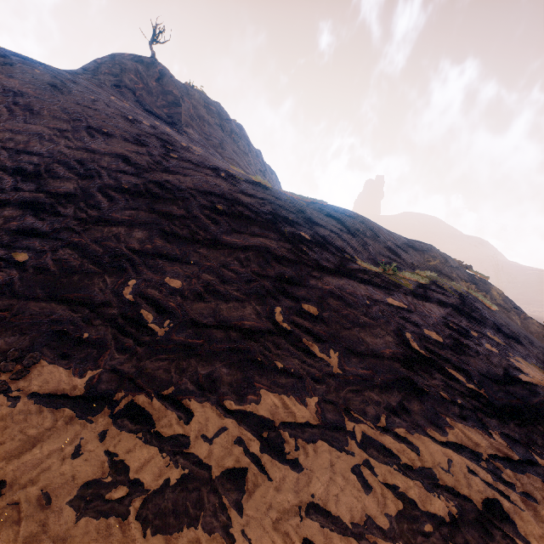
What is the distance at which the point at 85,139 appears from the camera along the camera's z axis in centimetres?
1049

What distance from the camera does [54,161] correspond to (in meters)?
8.93

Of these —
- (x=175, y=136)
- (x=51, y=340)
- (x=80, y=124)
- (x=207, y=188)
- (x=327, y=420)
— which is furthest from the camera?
(x=175, y=136)

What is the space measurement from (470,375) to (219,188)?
929cm

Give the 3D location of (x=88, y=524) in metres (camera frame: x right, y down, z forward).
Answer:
(-1.47, 2.03, 2.19)

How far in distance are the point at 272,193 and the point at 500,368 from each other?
9.45 metres

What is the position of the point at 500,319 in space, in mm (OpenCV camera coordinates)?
(8076, 1669, 9625)

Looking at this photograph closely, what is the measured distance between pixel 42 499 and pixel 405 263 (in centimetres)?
1288

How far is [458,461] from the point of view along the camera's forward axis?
3.62 meters

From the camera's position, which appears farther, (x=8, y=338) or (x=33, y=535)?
(x=8, y=338)

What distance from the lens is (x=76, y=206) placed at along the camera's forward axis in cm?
732

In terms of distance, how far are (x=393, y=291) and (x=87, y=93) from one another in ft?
60.9

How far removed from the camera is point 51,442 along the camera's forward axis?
8.93 feet

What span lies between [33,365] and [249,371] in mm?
2857

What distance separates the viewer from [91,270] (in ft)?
18.2

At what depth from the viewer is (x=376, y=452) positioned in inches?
135

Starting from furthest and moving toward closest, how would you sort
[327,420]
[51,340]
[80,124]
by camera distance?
[80,124], [51,340], [327,420]

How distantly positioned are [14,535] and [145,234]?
5.93m

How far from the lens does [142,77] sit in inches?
936

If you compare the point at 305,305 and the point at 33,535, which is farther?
the point at 305,305

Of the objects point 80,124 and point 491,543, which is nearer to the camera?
point 491,543

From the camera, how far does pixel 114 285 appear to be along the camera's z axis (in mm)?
5320

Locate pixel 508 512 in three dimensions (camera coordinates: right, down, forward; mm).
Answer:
(2706, 2745, 3109)
